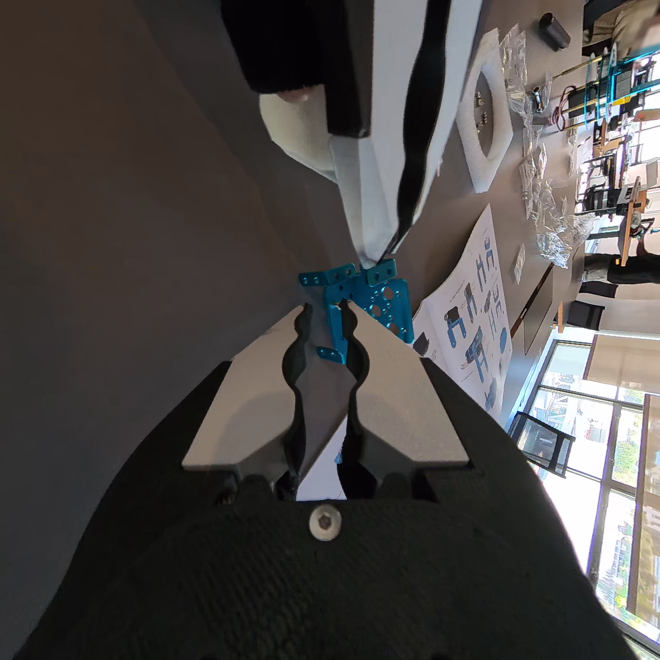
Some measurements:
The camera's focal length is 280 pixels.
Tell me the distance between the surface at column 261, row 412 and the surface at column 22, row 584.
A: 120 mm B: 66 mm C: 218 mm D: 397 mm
A
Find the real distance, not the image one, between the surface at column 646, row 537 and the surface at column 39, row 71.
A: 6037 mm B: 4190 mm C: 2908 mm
B
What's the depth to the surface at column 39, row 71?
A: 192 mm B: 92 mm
B
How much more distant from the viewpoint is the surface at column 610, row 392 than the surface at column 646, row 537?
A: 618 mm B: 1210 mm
B
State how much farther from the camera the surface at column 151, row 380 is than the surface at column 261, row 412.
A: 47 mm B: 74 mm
A
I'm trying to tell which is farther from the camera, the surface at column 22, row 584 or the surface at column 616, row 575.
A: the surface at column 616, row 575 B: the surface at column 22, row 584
A
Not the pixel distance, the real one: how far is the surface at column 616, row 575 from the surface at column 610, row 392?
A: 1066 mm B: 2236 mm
B
